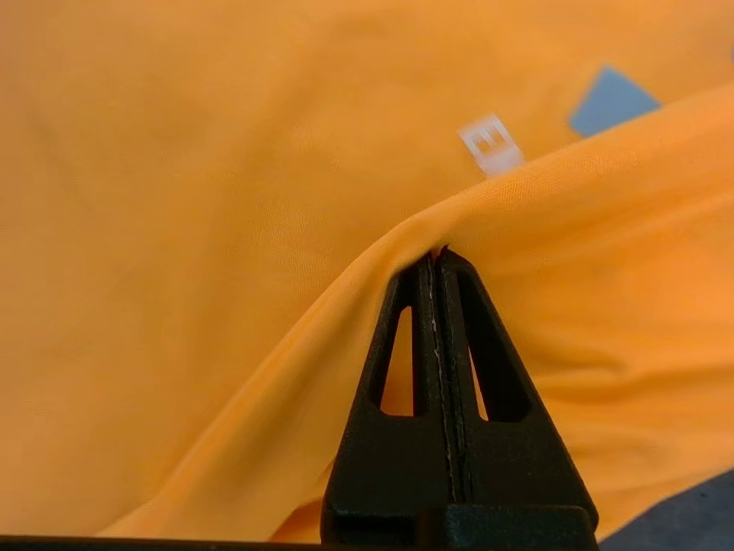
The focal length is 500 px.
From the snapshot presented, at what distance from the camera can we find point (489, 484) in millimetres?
73

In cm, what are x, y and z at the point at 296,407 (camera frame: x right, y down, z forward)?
(-1.9, 3.5, 13.2)

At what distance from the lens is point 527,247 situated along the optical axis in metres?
0.14

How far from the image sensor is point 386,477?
0.07 metres

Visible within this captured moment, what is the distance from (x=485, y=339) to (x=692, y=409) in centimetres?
8.0

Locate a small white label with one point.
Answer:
(490, 144)

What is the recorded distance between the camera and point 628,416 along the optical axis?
0.13 metres

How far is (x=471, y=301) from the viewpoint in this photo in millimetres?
110

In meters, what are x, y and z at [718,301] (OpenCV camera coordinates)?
(0.105, 0.008, 0.143)

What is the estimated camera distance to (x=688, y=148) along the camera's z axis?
13.3 cm

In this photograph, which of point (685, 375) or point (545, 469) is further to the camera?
point (685, 375)

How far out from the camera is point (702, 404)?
13.6cm

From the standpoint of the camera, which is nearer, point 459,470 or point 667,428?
point 459,470

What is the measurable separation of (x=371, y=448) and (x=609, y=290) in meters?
0.10

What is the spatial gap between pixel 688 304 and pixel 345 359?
10.2cm

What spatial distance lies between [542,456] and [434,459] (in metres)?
0.02

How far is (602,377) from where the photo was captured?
13.4 cm
